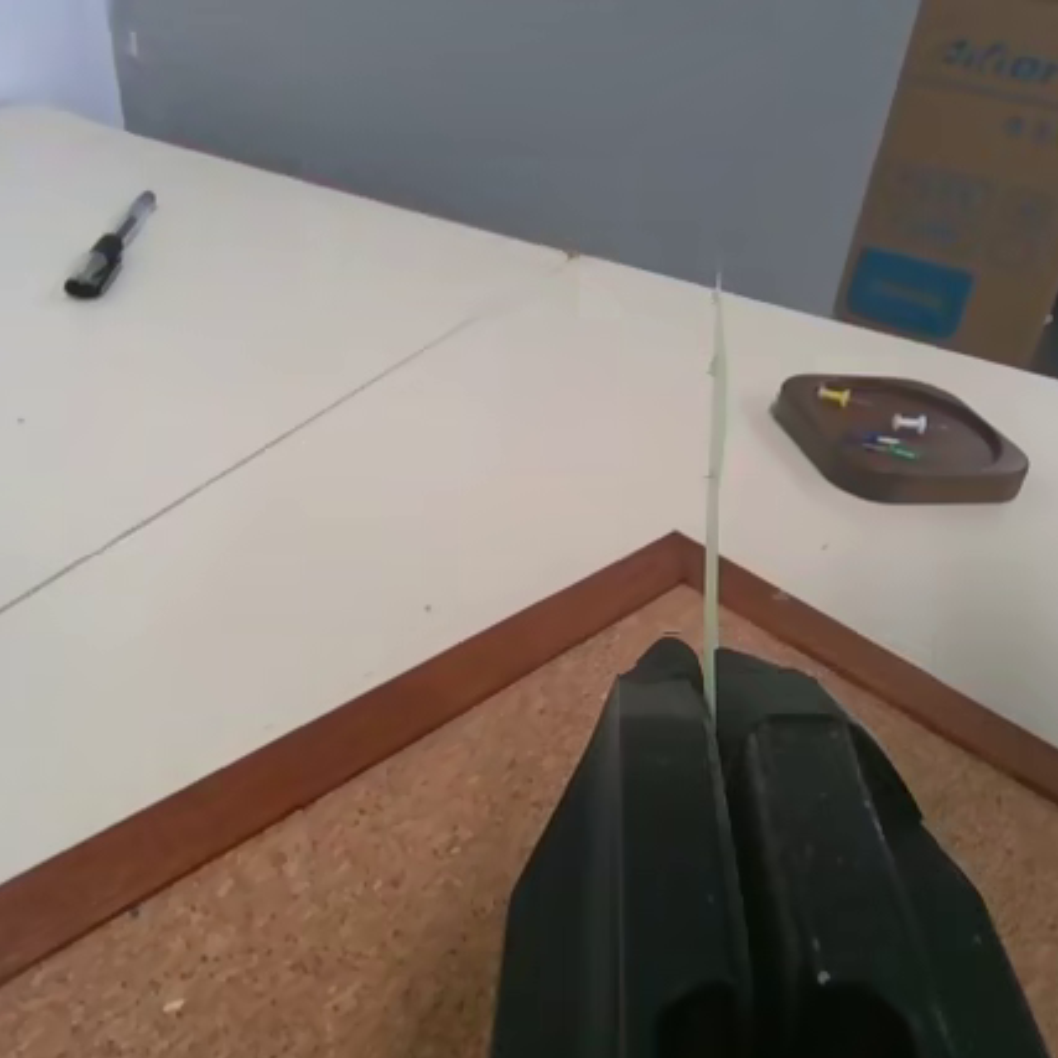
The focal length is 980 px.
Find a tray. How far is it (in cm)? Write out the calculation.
Position in the image: (992, 462)
Endpoints: (787, 433), (1019, 449)
Size in pixels = sqrt((1019 - 787)**2 + (449 - 433)**2) = 233 px
Real size ~ 9.8 cm
Distance from the camera = focal length * real size / size in pixels = 980 * 9.8 / 233 = 41.2 cm
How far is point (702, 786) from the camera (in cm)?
6.7
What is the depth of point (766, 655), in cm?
26.3
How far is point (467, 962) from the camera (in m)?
0.173
